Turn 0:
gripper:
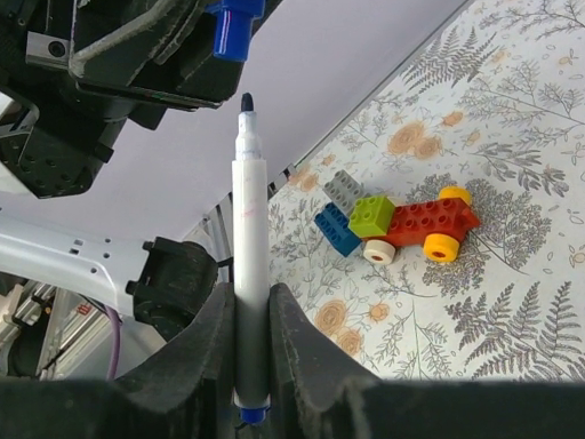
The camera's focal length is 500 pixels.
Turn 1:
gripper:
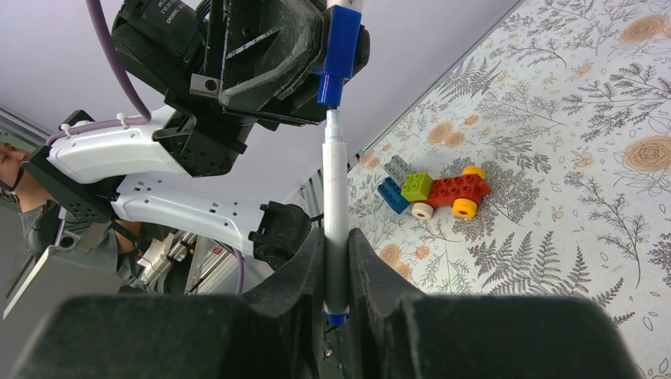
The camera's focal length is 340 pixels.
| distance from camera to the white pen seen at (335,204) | 13 centimetres |
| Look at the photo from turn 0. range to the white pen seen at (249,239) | 13 centimetres |
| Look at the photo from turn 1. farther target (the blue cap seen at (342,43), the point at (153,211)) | the point at (153,211) |
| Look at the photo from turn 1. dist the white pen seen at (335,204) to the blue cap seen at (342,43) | 6 centimetres |
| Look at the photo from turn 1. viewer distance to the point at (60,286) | 191 centimetres |
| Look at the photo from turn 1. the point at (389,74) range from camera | 72 centimetres |
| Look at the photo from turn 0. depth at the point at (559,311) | 34 centimetres |
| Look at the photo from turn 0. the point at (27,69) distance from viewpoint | 26 centimetres |
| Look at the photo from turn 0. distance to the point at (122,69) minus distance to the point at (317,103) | -60 centimetres |
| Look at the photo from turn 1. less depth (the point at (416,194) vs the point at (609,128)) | the point at (609,128) |
